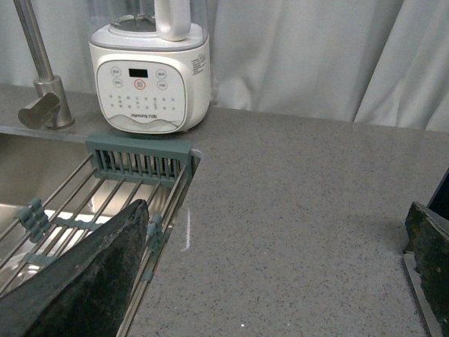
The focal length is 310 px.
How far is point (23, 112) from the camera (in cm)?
52.0
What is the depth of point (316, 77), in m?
0.651
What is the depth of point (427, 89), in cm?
66.0
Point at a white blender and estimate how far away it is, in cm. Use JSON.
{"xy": [150, 60], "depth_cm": 48.9}
